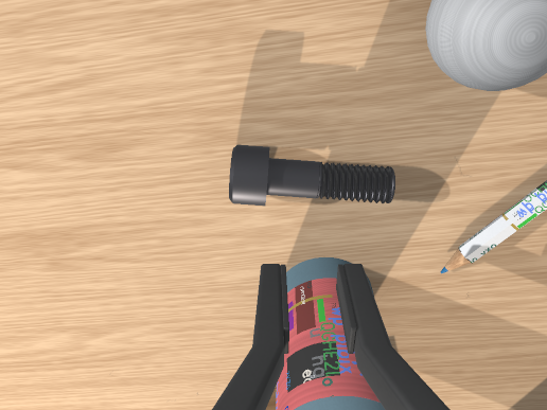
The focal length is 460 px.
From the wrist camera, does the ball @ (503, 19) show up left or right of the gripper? right
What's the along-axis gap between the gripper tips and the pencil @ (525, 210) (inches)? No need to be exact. about 2 inches
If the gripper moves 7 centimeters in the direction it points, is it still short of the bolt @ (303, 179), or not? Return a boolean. false
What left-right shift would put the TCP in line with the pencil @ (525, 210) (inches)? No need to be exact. right: 4 inches
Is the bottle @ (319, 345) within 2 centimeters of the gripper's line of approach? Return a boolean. false
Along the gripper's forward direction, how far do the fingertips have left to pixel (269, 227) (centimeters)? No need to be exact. about 7 centimeters
